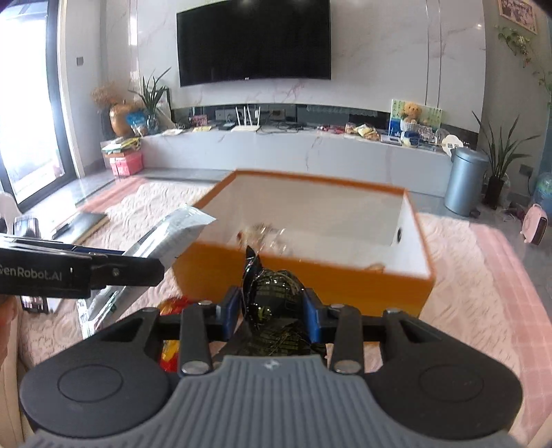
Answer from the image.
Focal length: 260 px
which is deeper point x=202, y=205 or point x=239, y=51
point x=239, y=51
Please report the distance between the lens and point x=306, y=142. Roughly is fine.
163cm
Estimate how far from the lens point x=327, y=135 is. Roughly is fine.
159cm
Say the depth of point x=205, y=236. Roughly is fine.
37cm
Along the viewing direction, how far away is point x=121, y=94? Roughly is fine.
199cm
How far apart are point x=202, y=205 and point x=327, y=135 in real space, point to point? Roughly is fine.
145cm
Point x=306, y=142 from point x=239, y=51, distance? Roughly is fine.
85cm
Distance of point x=333, y=185 from camera < 19cm? Answer yes or no.
no
